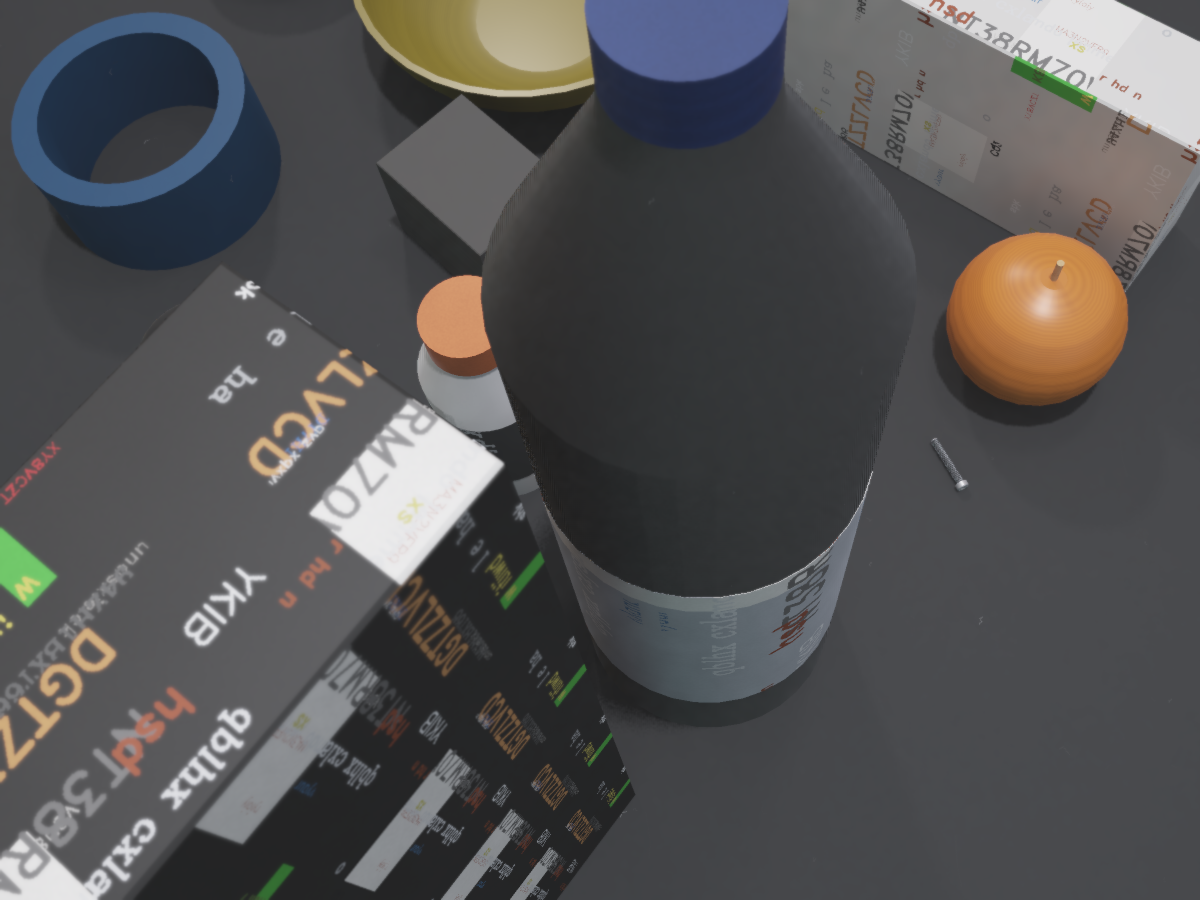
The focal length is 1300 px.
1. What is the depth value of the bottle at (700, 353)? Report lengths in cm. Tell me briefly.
Close to 22.8 cm.
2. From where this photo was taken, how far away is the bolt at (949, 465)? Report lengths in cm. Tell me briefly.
Close to 48.6 cm.
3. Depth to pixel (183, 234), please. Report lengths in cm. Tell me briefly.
The depth is 53.7 cm.
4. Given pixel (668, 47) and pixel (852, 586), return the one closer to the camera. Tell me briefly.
Pixel (668, 47) sits closer.
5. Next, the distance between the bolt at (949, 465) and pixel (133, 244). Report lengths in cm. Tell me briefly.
Best guess: 33.9 cm.
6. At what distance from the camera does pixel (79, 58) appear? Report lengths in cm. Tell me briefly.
About 54.6 cm from the camera.
